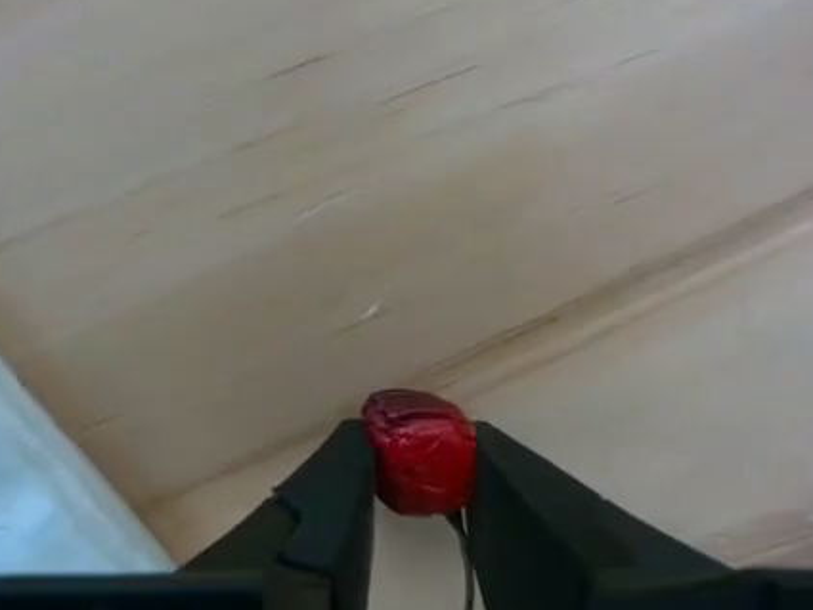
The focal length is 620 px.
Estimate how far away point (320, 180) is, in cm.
9.8
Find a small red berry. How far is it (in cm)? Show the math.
Location: (419, 429)
Opposite edges: (375, 453), (473, 453)
Size in pixels = 473 - 375 = 98 px
Physical size ~ 1.5 cm
Distance = focal length * physical size / size in pixels = 620 * 1.5 / 98 = 9.5 cm
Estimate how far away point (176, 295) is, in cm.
10.1
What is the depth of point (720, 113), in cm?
10.0
